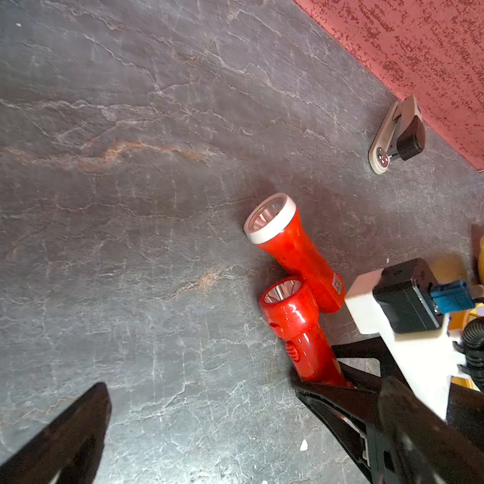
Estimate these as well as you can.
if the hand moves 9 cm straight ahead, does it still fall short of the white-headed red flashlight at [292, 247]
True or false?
true

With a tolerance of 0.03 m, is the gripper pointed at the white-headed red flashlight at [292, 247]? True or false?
false

